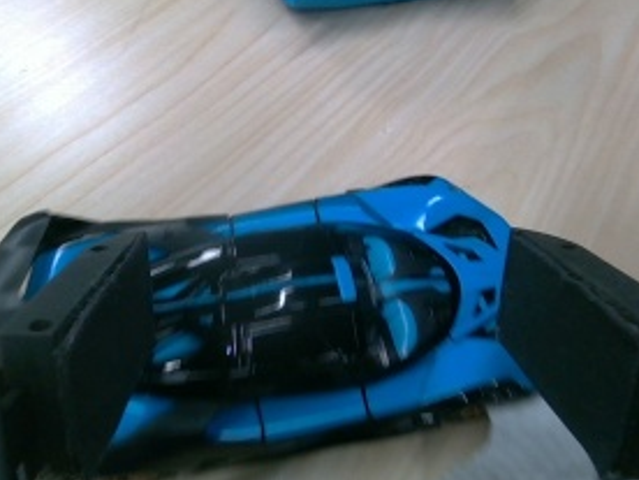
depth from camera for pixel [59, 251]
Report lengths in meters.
0.12 meters
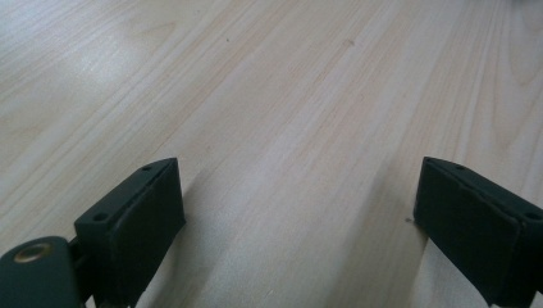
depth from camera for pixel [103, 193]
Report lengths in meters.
0.10 meters
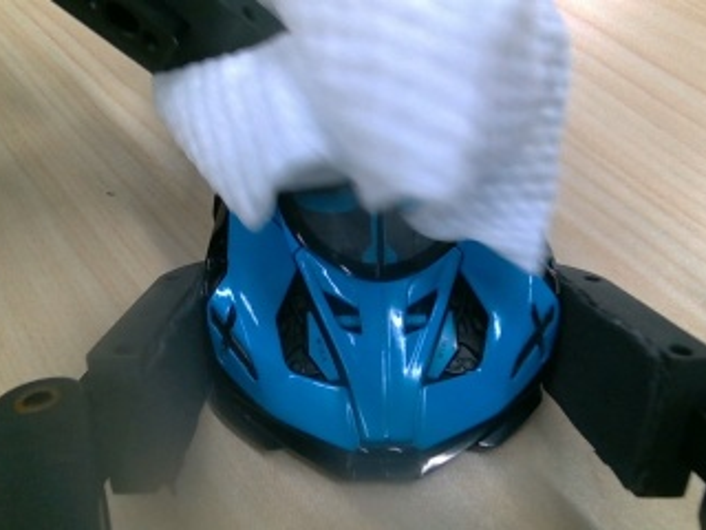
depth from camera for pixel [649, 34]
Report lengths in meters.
0.17 meters
